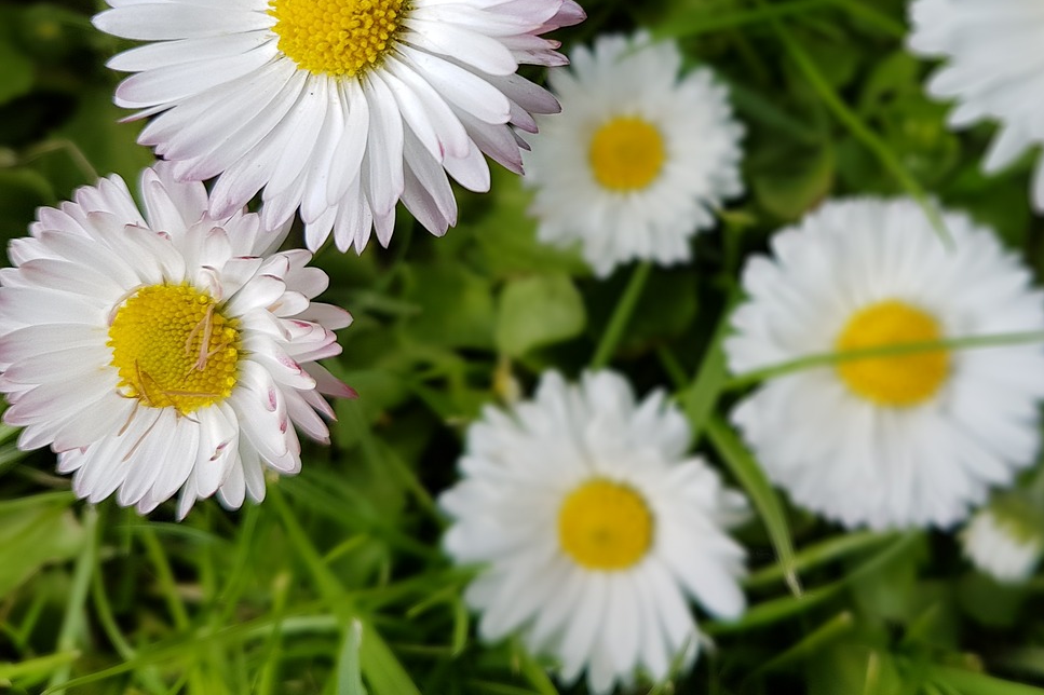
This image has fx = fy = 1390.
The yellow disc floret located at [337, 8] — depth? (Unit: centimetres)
7.6 centimeters
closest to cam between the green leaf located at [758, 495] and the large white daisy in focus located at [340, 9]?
The large white daisy in focus
